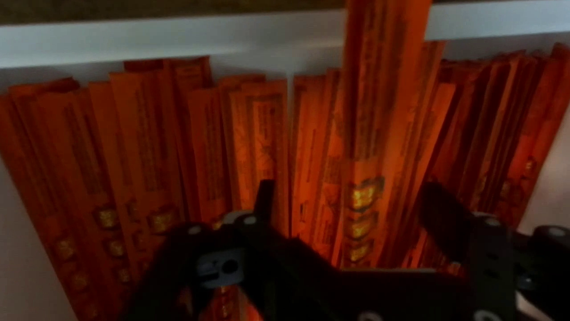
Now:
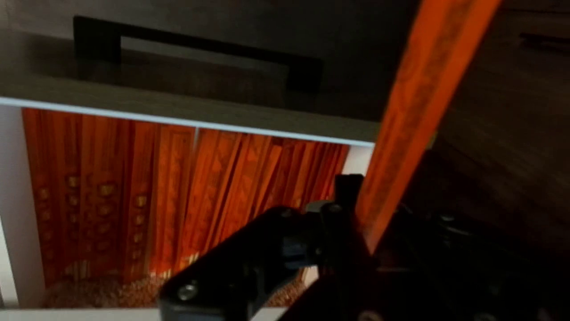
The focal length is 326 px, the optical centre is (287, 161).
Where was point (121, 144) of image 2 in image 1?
[169, 139]
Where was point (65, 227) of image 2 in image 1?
[113, 290]
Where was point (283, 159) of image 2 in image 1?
[462, 107]
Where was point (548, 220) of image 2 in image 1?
out of view
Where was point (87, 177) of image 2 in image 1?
[127, 207]
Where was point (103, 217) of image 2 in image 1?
hidden
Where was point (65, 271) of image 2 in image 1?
out of view
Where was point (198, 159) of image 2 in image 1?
[301, 140]
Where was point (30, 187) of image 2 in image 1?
[39, 243]
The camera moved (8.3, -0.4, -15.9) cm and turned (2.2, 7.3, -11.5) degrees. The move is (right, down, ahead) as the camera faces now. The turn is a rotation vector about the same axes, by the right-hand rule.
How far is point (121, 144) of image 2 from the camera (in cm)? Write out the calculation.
Same point in image 1: (169, 139)
Lens distortion: small
Corrected for the turn = (169, 139) rotated by (-2.2, -7.3, 11.5) degrees = (126, 122)
Disparity in y = 122 − 144 = -22 px
Pixels from centre = 122 − 161 = -39 px
Depth = (focal length × move down − pixels from centre × move ahead) / disparity = (326 × (-0.4) − (-39) × (-15.9)) / (-22) = (-130.4 − 620.1) / (-22) = -750.5 / (-22) = 34.1 cm
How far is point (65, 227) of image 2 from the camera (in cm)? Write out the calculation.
Same point in image 1: (113, 290)
Lens distortion: small
Corrected for the turn = (113, 290) rotated by (-2.2, -7.3, 11.5) degrees = (26, 271)
Disparity in y = 271 − 227 = 44 px
Pixels from centre = 271 − 161 = 110 px
Depth = (focal length × move down − pixels from centre × move ahead) / disparity = (326 × (-0.4) − 110 × (-15.9)) / 44 = (-130.4 − (-1749)) / 44 = 1618.6 / 44 = 36.8 cm
